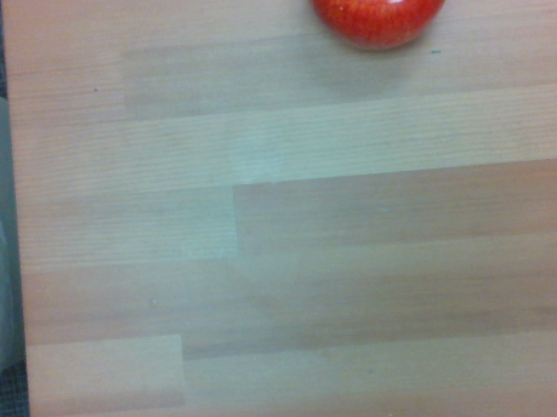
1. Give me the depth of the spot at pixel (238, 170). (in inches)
16.3 inches
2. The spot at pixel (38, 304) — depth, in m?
0.415 metres
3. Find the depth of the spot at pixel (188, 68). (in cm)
42.0 centimetres
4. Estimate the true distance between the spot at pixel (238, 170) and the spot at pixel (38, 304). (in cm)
13.4 centimetres
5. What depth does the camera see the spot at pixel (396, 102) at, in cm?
41.2 centimetres
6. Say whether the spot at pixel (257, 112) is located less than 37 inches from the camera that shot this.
yes
